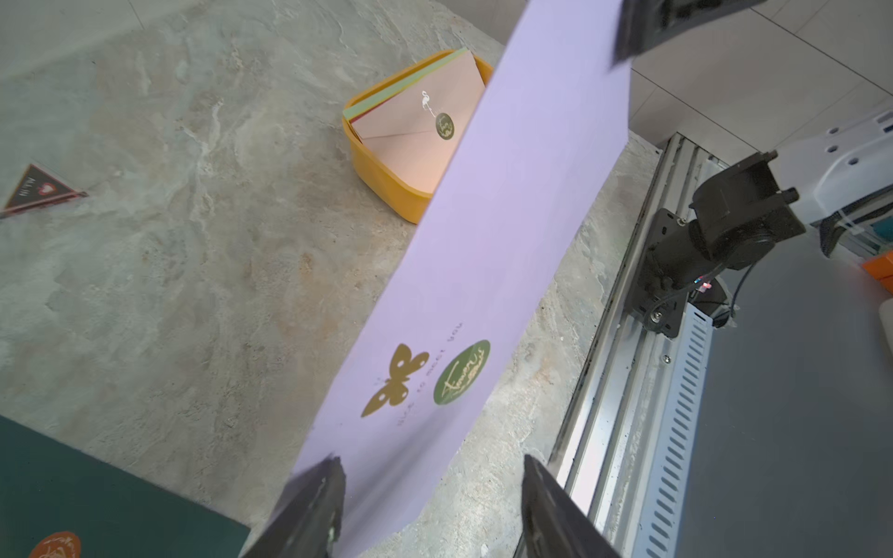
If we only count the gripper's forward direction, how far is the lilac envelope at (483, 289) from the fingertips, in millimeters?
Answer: 37 millimeters.
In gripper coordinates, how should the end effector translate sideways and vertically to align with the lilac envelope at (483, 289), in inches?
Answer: 0.7 inches to the right and 1.5 inches up.
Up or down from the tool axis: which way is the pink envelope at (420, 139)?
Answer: Up.
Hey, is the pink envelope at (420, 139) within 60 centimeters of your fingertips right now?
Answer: Yes.
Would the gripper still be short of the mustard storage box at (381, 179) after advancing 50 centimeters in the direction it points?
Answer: No.
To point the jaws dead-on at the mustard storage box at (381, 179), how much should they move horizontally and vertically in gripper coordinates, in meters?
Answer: 0.061 meters to the left and 0.034 meters up.
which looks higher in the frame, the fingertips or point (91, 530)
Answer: The fingertips.
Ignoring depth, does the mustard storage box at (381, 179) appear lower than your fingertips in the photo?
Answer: No.
